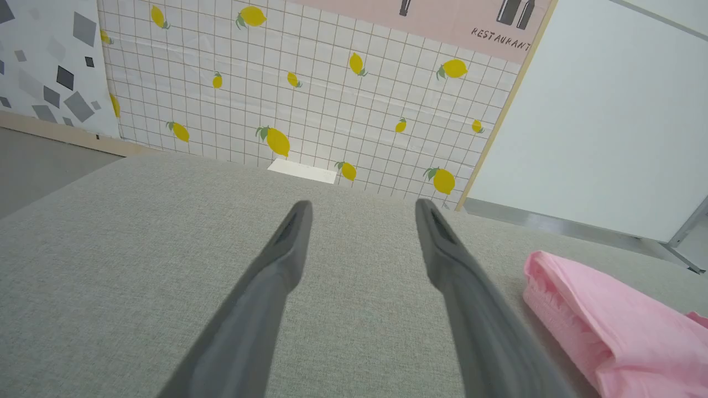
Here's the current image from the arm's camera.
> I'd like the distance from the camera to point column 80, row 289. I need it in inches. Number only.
7.9
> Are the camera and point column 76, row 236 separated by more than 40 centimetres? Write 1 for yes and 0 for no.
0
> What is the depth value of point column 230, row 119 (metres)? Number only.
0.894
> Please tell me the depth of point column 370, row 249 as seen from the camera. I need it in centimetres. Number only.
30.6
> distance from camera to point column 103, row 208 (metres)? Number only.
0.286
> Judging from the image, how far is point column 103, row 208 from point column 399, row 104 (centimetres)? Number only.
74.5
